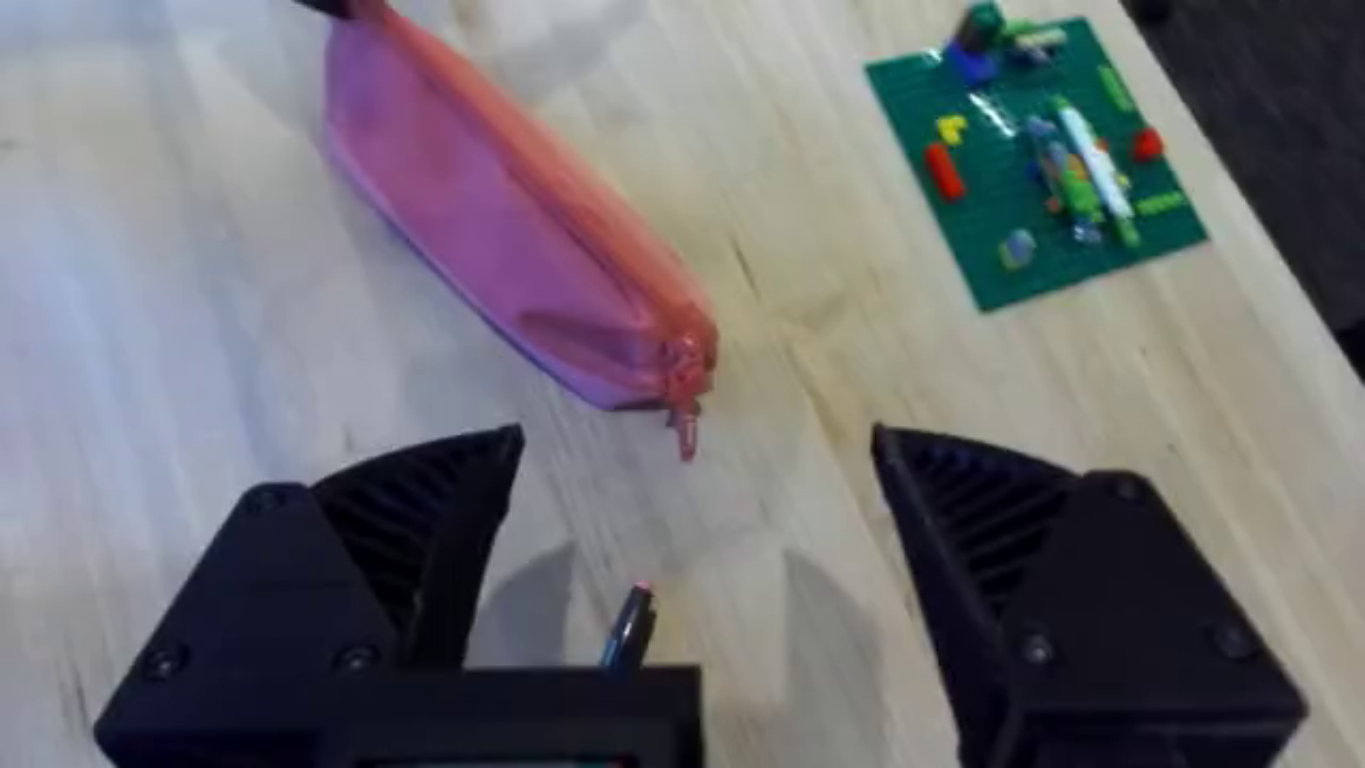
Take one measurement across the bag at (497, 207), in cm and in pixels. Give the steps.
Real size ≈ 22.7 cm
Opposite edges: (327, 50), (699, 393)
Size in the image = √((699 − 327)² + (393 − 50)²) = 506 px
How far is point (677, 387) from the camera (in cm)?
33.9
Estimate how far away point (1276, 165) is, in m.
1.63
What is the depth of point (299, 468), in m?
0.35
